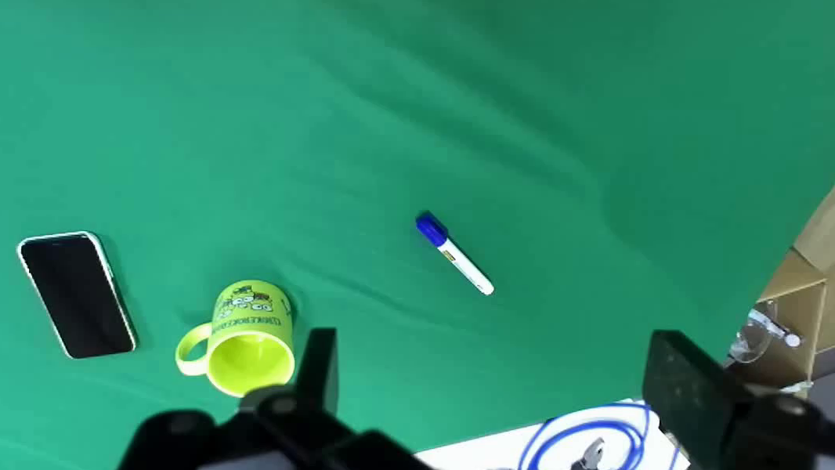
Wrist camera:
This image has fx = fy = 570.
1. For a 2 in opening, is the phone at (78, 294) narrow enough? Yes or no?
no
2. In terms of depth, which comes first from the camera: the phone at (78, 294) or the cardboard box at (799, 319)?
the phone
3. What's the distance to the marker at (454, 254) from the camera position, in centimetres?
63.9 cm
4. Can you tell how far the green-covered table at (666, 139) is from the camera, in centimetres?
62.7 cm
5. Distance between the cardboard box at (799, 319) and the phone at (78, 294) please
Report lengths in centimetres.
151.4 cm
